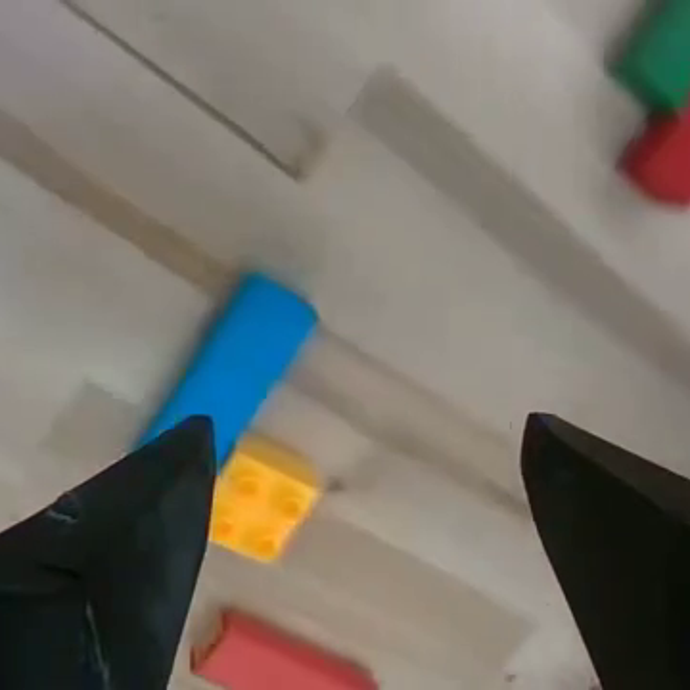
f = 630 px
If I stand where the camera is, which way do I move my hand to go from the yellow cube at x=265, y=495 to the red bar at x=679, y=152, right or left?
right
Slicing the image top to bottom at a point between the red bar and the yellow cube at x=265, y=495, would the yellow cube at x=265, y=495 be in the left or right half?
left
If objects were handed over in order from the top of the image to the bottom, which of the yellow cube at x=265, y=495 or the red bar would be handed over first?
the red bar
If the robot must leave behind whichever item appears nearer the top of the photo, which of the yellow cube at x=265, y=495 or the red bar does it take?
the yellow cube
